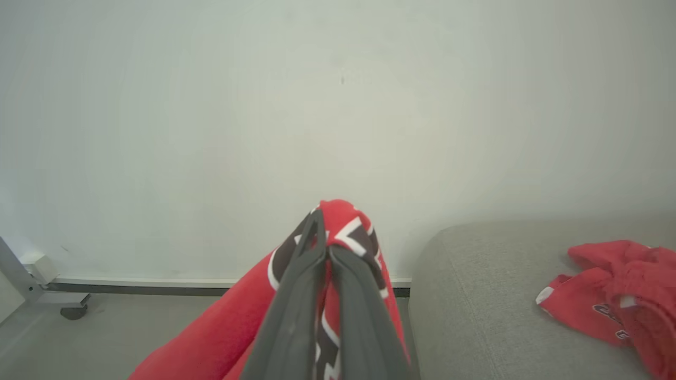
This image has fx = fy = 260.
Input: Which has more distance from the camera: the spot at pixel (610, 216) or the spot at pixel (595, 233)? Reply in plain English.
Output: Comparing the spot at pixel (610, 216) and the spot at pixel (595, 233), the more distant object is the spot at pixel (610, 216).
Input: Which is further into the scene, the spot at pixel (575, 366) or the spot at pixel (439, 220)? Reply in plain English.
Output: Of the pair the spot at pixel (575, 366) and the spot at pixel (439, 220), the one farther out is the spot at pixel (439, 220).
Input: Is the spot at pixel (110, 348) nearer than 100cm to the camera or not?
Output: yes
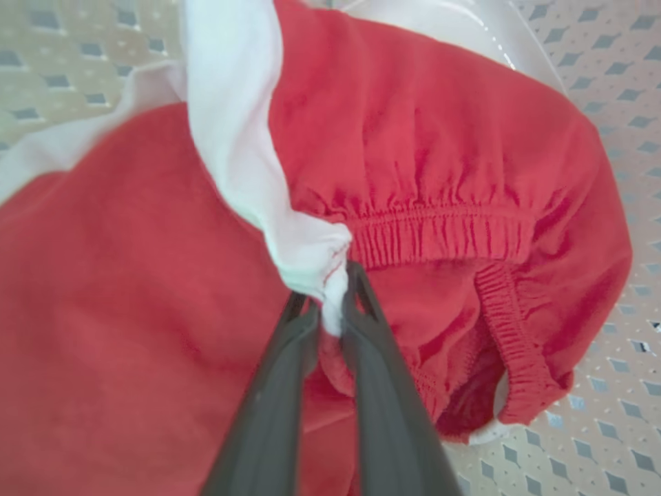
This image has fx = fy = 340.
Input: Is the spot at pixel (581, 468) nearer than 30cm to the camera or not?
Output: yes
